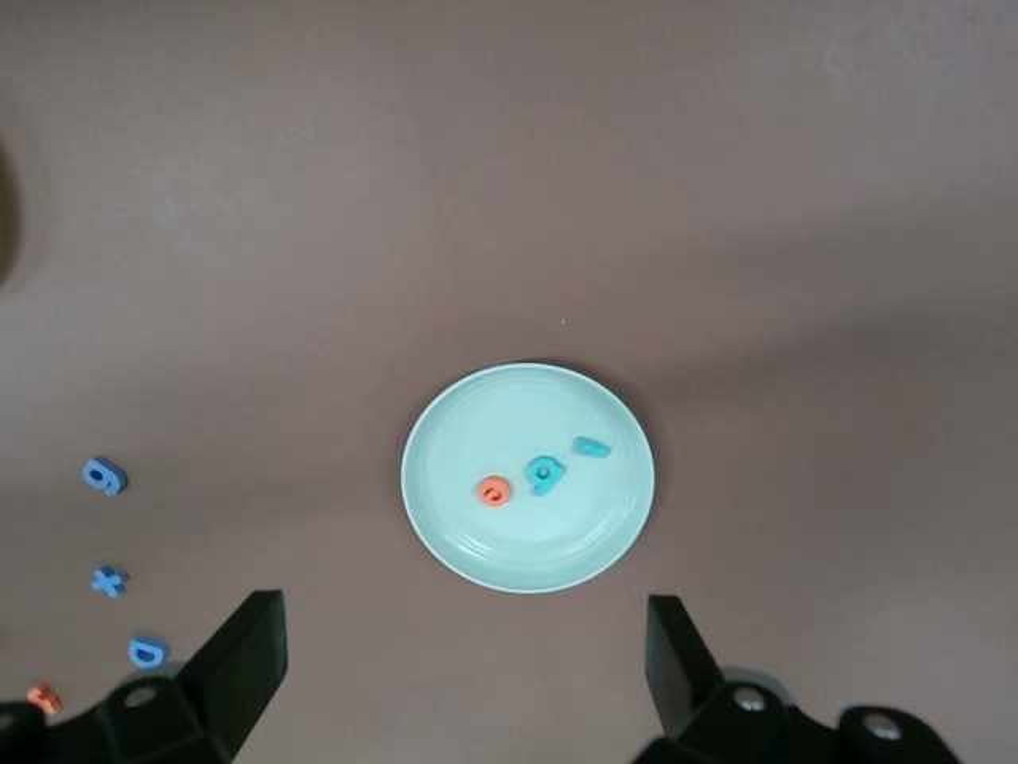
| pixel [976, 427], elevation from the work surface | 0 mm |
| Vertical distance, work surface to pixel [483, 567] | 16 mm |
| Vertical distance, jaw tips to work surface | 328 mm |
